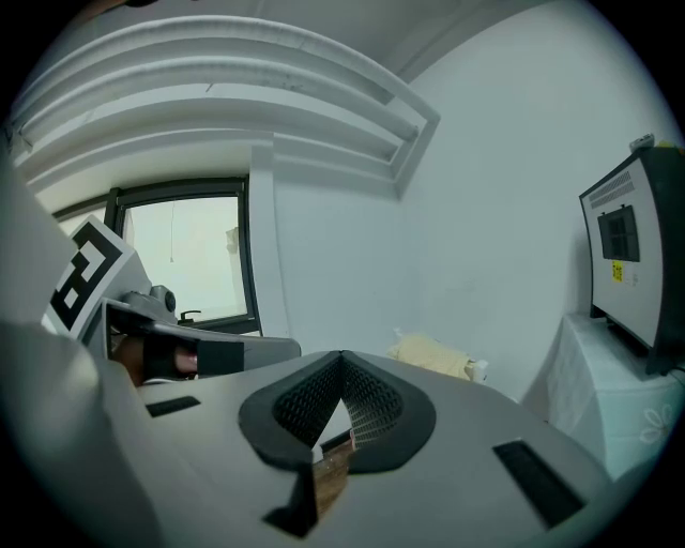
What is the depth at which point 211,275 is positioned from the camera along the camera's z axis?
2.570 ft

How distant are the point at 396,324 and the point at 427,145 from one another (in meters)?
1.273

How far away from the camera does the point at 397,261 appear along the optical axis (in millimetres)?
1094

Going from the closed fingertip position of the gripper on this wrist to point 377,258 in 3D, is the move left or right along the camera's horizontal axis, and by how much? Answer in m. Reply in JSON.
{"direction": "right", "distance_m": 0.231}

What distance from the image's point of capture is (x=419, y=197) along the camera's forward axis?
1025 millimetres

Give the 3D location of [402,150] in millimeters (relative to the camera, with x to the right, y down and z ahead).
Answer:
(483, -967, 1053)

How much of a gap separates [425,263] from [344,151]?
0.973 meters

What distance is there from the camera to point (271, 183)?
2.197 ft

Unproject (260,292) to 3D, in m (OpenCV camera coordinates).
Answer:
(-0.329, 0.081, 0.613)

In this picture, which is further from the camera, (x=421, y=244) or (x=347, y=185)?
(x=421, y=244)

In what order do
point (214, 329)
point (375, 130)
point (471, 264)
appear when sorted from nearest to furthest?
point (214, 329) → point (471, 264) → point (375, 130)

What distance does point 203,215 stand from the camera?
0.763m

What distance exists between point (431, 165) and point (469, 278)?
77.5cm

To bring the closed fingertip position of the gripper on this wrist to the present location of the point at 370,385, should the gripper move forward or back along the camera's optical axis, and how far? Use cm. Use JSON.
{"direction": "back", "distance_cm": 3.0}

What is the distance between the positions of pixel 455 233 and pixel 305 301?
37.16 inches

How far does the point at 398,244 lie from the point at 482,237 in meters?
0.542

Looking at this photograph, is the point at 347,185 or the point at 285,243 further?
the point at 347,185

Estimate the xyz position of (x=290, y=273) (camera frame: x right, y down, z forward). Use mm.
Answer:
(-240, 3, 736)

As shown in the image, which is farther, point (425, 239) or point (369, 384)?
point (425, 239)

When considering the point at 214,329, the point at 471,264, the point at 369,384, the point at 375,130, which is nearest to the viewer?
the point at 369,384

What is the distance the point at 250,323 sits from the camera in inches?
31.93

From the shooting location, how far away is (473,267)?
77.8cm

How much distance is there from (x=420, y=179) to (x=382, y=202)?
12.74 inches

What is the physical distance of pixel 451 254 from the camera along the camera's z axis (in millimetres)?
890

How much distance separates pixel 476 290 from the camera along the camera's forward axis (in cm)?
77.0

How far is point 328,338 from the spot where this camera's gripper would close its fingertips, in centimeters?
75.0

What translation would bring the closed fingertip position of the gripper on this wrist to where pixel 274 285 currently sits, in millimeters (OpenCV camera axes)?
(-274, -1, 539)
